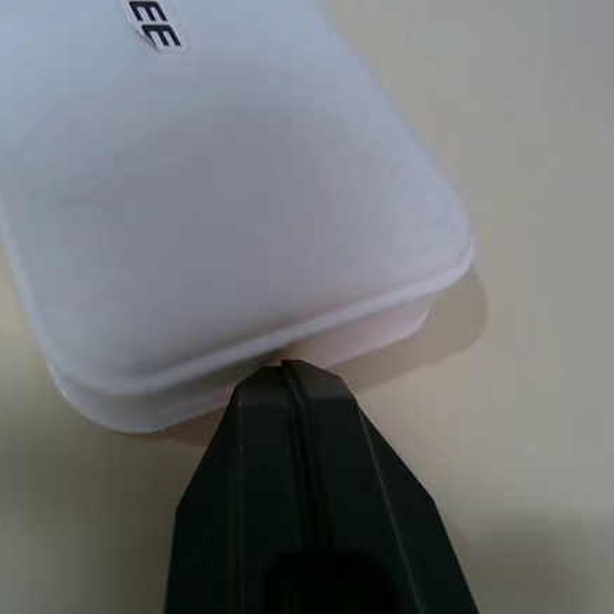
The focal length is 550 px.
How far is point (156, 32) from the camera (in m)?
0.11
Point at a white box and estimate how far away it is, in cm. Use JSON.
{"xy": [207, 180], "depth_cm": 9.5}
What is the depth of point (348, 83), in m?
0.11
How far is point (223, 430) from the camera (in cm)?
7.2
